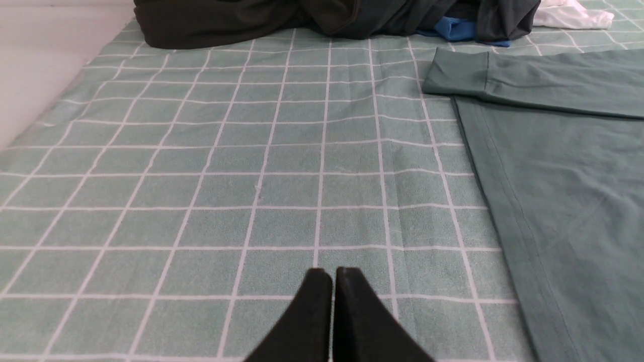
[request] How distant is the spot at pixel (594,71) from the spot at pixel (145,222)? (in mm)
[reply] I'd say 457 mm.
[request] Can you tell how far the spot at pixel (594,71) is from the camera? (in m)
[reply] Depth: 0.472 m.
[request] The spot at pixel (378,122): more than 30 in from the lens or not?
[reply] No.
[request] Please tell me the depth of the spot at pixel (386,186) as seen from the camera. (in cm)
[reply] 34.6 cm, roughly.
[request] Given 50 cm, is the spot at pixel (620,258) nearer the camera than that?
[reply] Yes.
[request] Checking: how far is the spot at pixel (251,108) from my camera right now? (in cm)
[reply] 44.7 cm.
